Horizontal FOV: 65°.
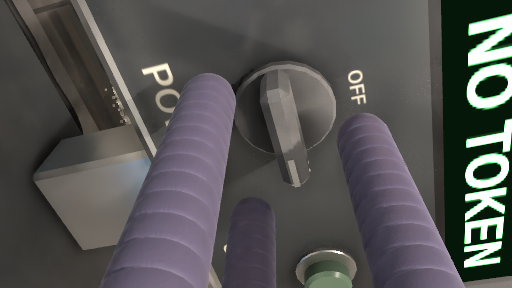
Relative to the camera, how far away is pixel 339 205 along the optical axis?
0.19 metres

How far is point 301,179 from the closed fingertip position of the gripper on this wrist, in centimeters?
1.7

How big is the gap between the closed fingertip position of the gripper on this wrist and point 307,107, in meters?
0.02

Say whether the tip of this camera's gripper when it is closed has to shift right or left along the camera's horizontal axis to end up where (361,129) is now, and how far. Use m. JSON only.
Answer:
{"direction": "right", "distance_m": 0.025}

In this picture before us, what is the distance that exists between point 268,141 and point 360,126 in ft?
0.16

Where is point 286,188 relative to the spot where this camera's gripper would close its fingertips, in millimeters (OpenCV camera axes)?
(8, 21, 44)

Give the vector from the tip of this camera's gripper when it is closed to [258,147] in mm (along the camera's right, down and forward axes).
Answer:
(-5, 2, 22)

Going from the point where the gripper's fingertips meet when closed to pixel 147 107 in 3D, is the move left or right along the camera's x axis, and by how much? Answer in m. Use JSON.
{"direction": "left", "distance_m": 0.051}

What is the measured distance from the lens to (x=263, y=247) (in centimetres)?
12.8

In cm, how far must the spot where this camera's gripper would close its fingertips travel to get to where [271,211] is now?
2.5

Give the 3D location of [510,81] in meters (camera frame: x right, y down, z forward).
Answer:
(0.097, -0.024, 0.152)

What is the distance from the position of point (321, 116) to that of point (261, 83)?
29 mm

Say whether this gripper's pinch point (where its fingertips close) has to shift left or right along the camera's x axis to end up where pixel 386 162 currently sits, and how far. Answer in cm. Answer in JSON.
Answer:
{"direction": "right", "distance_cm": 2.7}

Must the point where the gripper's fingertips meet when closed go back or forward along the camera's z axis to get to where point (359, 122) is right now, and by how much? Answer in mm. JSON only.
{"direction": "back", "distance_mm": 19}

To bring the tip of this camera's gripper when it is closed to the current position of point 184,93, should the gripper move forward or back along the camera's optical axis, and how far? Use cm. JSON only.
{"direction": "back", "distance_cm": 2.9}

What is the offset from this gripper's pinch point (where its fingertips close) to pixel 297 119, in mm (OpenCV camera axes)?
(8, -9, 1)

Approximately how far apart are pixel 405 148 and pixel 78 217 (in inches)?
7.02

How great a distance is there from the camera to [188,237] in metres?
0.07

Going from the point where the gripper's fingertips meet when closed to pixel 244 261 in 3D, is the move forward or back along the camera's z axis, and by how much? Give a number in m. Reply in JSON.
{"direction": "back", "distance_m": 0.019}

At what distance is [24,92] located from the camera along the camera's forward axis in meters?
0.22
